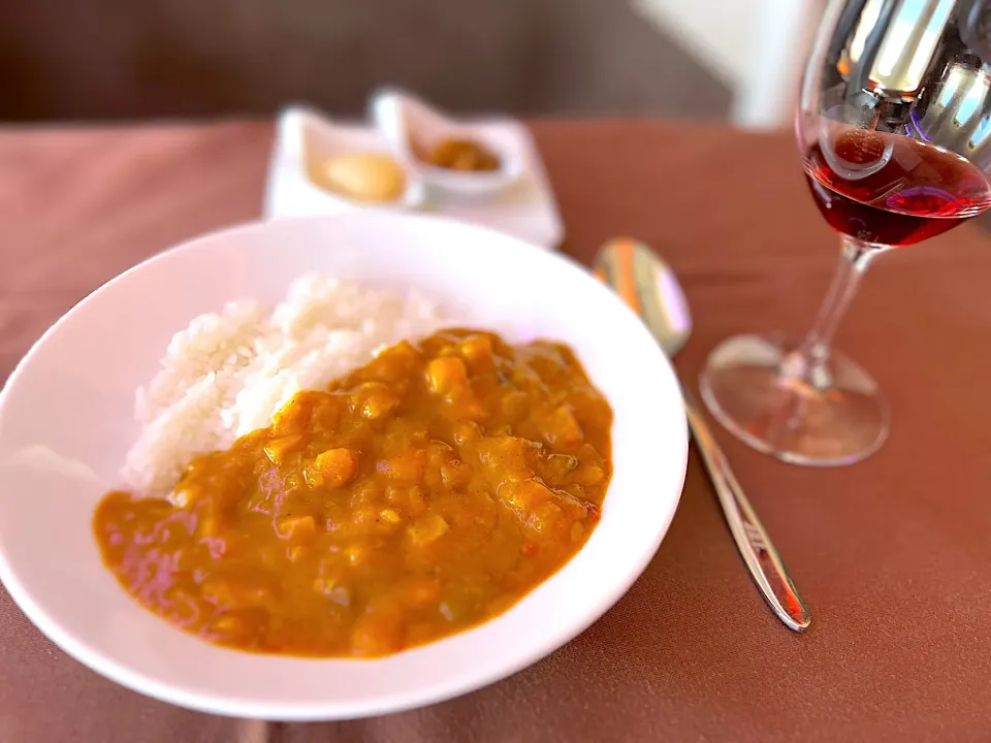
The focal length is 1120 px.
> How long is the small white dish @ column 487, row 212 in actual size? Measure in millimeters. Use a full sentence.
The actual length of the small white dish @ column 487, row 212 is close to 139 mm.
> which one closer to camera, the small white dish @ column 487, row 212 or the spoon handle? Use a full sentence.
For the small white dish @ column 487, row 212 versus the spoon handle, closer to the camera is the spoon handle.
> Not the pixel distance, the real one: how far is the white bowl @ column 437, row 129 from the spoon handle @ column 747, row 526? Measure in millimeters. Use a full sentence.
The real-world distance between the white bowl @ column 437, row 129 and the spoon handle @ column 747, row 526 is approximately 289 mm.
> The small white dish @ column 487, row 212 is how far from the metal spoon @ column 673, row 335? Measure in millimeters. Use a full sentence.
Measured point to point, the metal spoon @ column 673, row 335 and the small white dish @ column 487, row 212 are 119 mm apart.
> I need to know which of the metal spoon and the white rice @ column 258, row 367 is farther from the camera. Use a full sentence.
In terms of distance to the camera, between the metal spoon and the white rice @ column 258, row 367 the larger belongs to the metal spoon.
